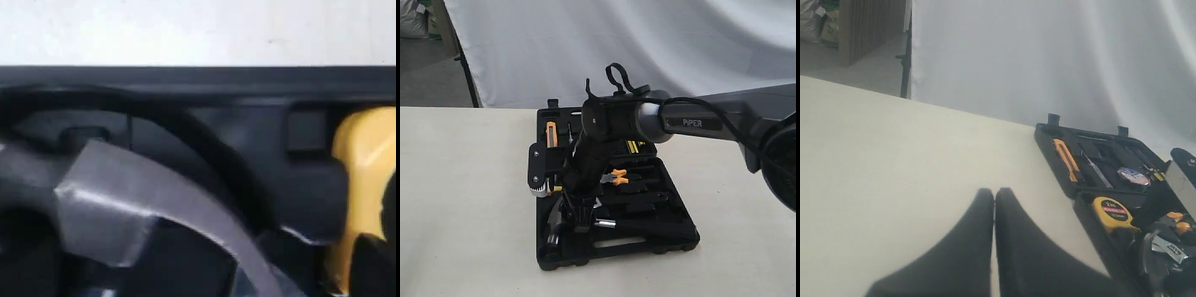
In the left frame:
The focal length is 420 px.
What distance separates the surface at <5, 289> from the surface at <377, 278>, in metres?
Approximately 0.088 m.

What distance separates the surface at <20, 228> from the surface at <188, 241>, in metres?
Approximately 0.046 m.

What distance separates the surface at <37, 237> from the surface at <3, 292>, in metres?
Approximately 0.018 m.

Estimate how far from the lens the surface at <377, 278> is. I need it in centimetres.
Approximately 10.7 cm.

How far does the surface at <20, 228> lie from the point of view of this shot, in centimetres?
Maybe 10.2 cm.

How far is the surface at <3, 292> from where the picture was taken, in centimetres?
That's 8.8 cm.

